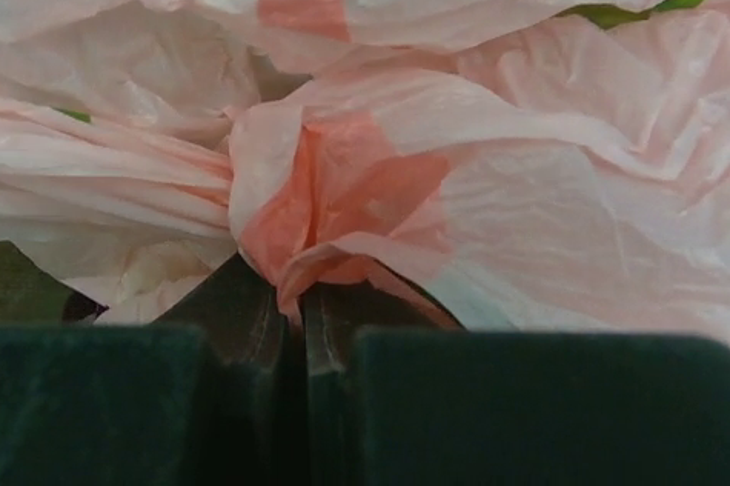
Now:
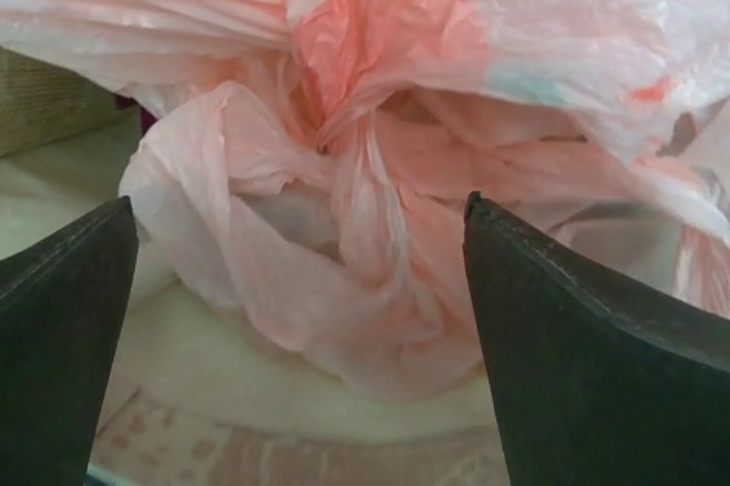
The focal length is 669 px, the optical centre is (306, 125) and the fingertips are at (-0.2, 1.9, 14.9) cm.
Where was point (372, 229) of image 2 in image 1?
out of view
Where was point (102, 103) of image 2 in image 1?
[46, 299]
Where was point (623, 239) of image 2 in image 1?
out of view
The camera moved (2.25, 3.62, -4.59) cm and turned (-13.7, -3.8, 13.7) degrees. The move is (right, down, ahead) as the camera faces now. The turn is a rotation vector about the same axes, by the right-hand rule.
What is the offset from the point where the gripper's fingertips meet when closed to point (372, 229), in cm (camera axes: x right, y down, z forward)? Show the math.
Match in image 1: out of view, so can't triangulate
Estimated depth ≈ 15.7 cm
Right of the camera = (x - centre x) × depth / focal length = (372 - 306) × 15.7 / 669 = 1.5 cm
Down from the camera = (y - centre y) × depth / focal length = (229 - 125) × 15.7 / 669 = 2.4 cm
From the fingertips = (right, down, depth) - fingertips = (1.5, 2.4, 15.7) - (-0.2, 1.9, 14.9) = (1.7, 0.5, 0.8) cm
If I closed now, would that point be between the fingertips? yes
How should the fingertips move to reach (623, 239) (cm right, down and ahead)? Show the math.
Match in image 1: out of view, so can't triangulate
Estimated depth ≈ 15.7 cm
Right of the camera = (x - centre x) × depth / focal length = (623 - 306) × 15.7 / 669 = 7.4 cm
Down from the camera = (y - centre y) × depth / focal length = (239 - 125) × 15.7 / 669 = 2.7 cm
From the fingertips = (right, down, depth) - fingertips = (7.4, 2.7, 15.7) - (-0.2, 1.9, 14.9) = (7.6, 0.8, 0.8) cm
If I closed now, would that point be between the fingertips? no
